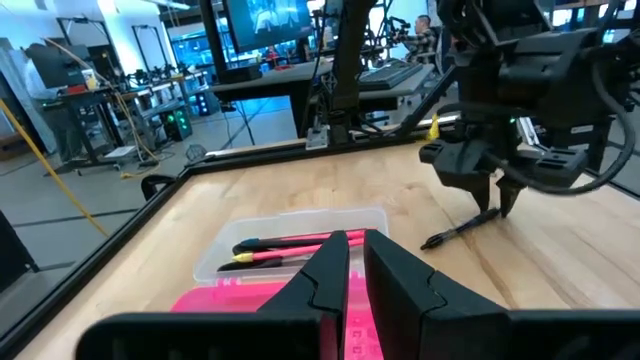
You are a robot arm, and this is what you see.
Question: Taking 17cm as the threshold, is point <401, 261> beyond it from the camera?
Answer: no

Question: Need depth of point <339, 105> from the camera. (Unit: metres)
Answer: approx. 0.690m

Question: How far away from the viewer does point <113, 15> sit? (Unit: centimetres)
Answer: approx. 432.1cm

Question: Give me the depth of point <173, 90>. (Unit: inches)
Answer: approx. 181.7in

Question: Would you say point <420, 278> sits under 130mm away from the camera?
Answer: yes

